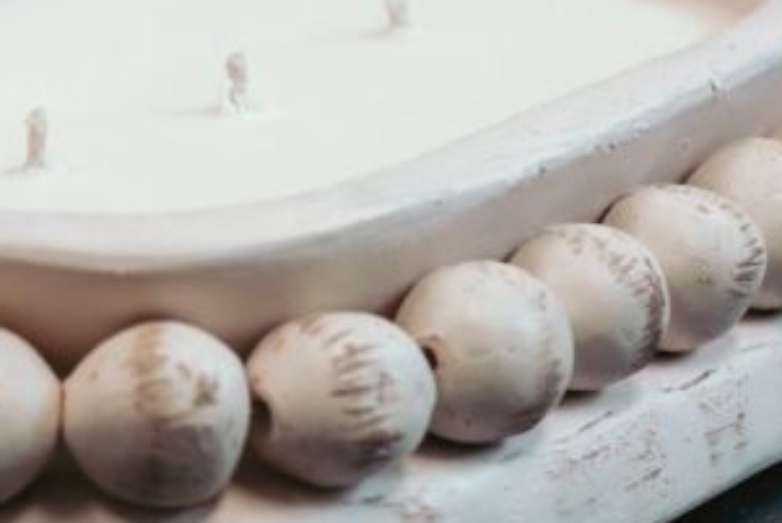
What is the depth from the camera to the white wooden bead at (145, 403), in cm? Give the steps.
Opposite edges: (62, 415), (250, 415)
Real size across the line of sight ≈ 2.4 cm
Size in pixels = 250 - 62 = 188 px
Focal length ≈ 3630 px
Depth = focal length · real size / size in pixels = 3630 · 2.4 / 188 = 46.3 cm
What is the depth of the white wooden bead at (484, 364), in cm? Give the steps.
Opposite edges: (484, 261), (484, 445)
Real size across the line of sight ≈ 2.5 cm
Size in pixels = 445 - 261 = 184 px
Depth = focal length · real size / size in pixels = 3630 · 2.5 / 184 = 49.3 cm
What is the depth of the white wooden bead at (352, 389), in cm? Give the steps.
Opposite edges: (251, 396), (436, 396)
Real size across the line of sight ≈ 2.4 cm
Size in pixels = 436 - 251 = 185 px
Depth = focal length · real size / size in pixels = 3630 · 2.4 / 185 = 47.1 cm
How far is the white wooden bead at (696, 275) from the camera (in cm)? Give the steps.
Opposite edges: (645, 186), (716, 339)
Real size across the line of sight ≈ 2.4 cm
Size in pixels = √((716 - 645)² + (339 - 186)²) = 169 px
Depth = focal length · real size / size in pixels = 3630 · 2.4 / 169 = 51.6 cm
